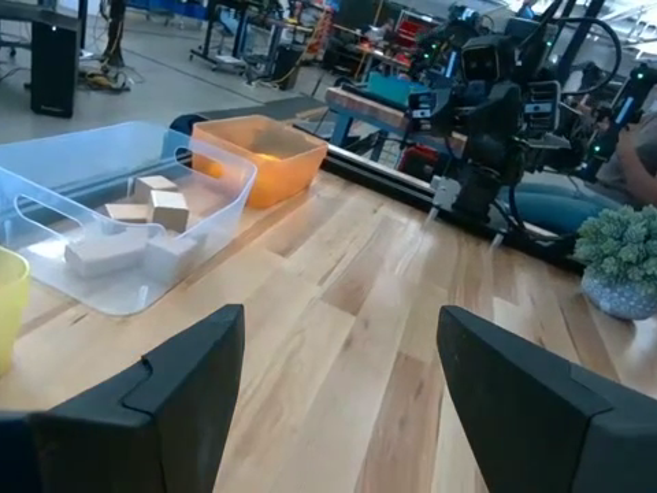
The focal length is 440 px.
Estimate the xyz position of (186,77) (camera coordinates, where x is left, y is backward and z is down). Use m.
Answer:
(1.590, -4.904, -1.895)

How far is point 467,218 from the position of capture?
0.702m

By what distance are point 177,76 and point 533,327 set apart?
5126 millimetres

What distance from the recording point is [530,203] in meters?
0.715

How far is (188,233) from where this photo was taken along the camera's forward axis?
0.322 metres

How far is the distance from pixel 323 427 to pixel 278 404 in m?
0.032

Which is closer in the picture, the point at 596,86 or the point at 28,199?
the point at 28,199

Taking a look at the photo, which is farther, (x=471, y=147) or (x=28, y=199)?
(x=471, y=147)

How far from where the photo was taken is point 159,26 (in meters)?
5.950

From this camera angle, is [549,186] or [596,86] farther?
[549,186]

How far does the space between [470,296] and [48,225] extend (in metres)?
0.420

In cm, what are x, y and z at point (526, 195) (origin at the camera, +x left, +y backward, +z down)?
(-31.5, -72.0, -8.2)

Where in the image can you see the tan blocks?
(137, 215)

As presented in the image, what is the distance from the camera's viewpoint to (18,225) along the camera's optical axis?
0.292m

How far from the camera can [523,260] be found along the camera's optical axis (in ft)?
2.200

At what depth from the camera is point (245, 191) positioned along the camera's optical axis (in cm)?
40.4

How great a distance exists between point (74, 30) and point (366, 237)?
2.997 meters

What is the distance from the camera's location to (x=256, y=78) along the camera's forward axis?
5496mm
